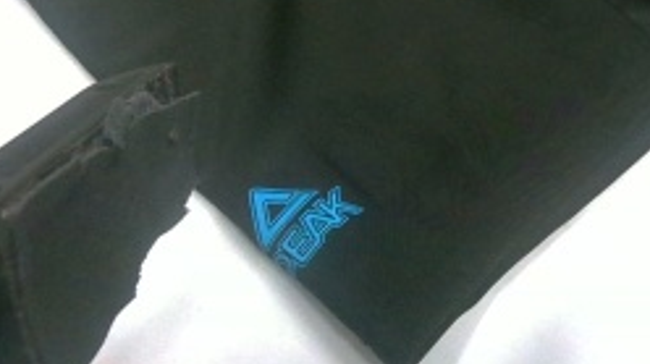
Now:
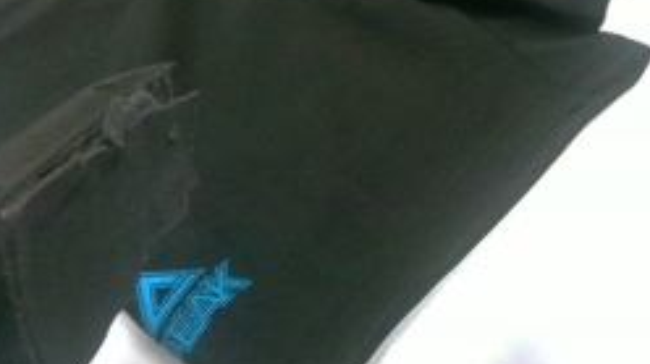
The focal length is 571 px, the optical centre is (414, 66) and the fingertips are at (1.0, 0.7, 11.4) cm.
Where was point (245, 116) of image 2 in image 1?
[352, 55]
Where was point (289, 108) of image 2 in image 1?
[397, 52]
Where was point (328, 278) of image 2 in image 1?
[438, 217]
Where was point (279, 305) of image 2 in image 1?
[389, 237]
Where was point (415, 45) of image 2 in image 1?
[525, 4]
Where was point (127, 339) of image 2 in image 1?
[236, 252]
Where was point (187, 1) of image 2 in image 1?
out of view
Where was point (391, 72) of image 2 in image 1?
[501, 27]
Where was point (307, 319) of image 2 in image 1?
[418, 252]
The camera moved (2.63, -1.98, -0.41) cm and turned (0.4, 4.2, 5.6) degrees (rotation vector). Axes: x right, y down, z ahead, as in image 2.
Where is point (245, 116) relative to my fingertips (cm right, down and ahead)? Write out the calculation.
In image 1: (352, 55)
Lens distortion: small
Corrected for the turn = (352, 55) rotated by (-0.4, -4.2, -5.6) degrees = (309, 67)
Disparity in x = 309 - 245 = 64 px
Pixels from centre = 309 - 414 = -105 px
Depth = (focal length × move right - pixels from centre × move ahead) / disparity = (571 × 2.63 - (-105) × (-0.41)) / 64 = (1501.73 - 43.05) / 64 = 1458.68 / 64 = 22.8 cm
Right of the camera = (x - centre x) × depth / focal length = (245 - 414) × 22.8 / 571 = -6.7 cm
Down from the camera = (y - centre y) × depth / focal length = (116 - 66) × 22.8 / 571 = 2.0 cm
From the fingertips = (right, down, depth) - fingertips = (-6.7, 2.0, 22.8) - (1.0, 0.7, 11.4) = (-7.7, 1.3, 11.4) cm
Would the fingertips close on that exact spot? no
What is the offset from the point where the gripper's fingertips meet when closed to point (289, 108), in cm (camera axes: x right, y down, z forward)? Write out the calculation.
In image 1: (397, 52)
Lens distortion: small
Corrected for the turn = (397, 52) rotated by (-0.4, -4.2, -5.6) degrees = (354, 60)
Disparity in x = 354 - 289 = 65 px
Pixels from centre = 354 - 414 = -60 px
Depth = (focal length × move right - pixels from centre × move ahead) / disparity = (571 × 2.63 - (-60) × (-0.41)) / 65 = (1501.73 - 24.6) / 65 = 1477.13 / 65 = 22.7 cm
Right of the camera = (x - centre x) × depth / focal length = (289 - 414) × 22.7 / 571 = -5.0 cm
Down from the camera = (y - centre y) × depth / focal length = (108 - 66) × 22.7 / 571 = 1.7 cm
From the fingertips = (right, down, depth) - fingertips = (-5.0, 1.7, 22.7) - (1.0, 0.7, 11.4) = (-6.0, 1.0, 11.3) cm
Would the fingertips close on that exact spot? no
